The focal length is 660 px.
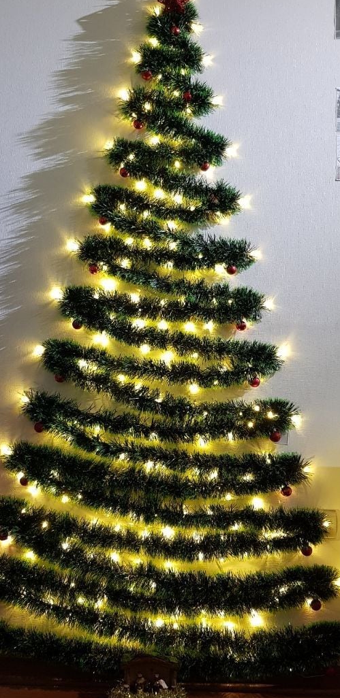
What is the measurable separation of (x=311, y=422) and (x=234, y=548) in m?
0.52

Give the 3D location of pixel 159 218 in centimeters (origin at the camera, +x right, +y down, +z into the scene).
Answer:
(-4, -46, 235)

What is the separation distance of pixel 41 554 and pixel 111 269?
1.02 metres

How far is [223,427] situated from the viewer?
2.28 metres

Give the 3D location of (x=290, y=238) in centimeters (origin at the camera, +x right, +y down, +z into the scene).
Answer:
(44, -40, 240)

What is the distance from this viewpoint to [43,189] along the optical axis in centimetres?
243

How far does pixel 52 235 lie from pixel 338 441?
127 centimetres

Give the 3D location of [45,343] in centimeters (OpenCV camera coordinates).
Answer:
(-44, -2, 233)

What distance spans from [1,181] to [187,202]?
690 mm

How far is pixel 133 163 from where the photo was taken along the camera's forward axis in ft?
7.74

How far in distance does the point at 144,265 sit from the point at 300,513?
1.03 metres

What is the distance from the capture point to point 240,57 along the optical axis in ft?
8.01

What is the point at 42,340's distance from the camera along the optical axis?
2372mm

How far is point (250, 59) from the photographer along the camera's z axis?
8.01 ft

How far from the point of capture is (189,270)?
7.72ft

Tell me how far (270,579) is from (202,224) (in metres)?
1.27

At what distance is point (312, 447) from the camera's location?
2327 millimetres

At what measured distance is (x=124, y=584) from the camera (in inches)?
86.3
